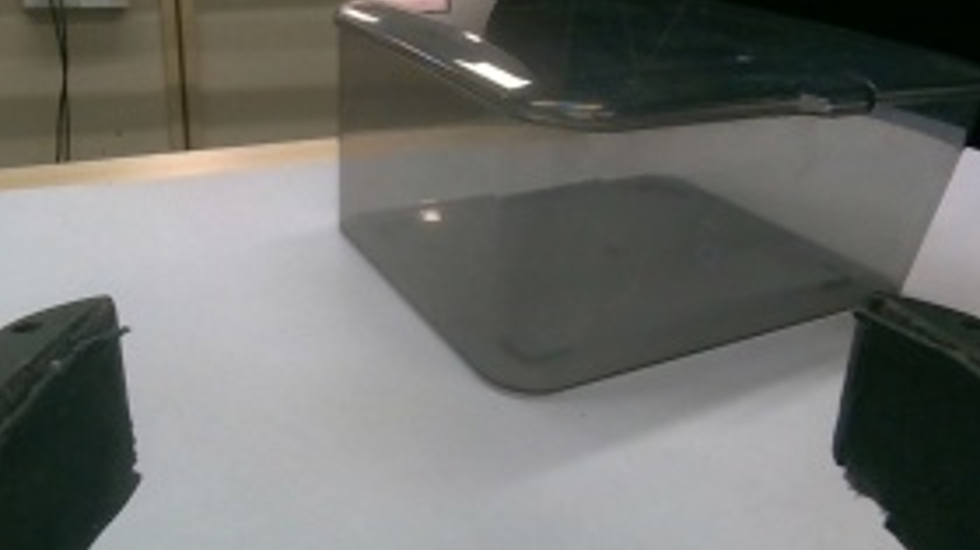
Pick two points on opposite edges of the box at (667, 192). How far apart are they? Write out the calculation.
True span ≈ 25.2 cm
Endpoints: (341, 192), (939, 192)
Span in the image = 939 - 341 = 598 px
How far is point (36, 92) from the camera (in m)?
1.336
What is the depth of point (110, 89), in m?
1.404
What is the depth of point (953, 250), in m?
0.396
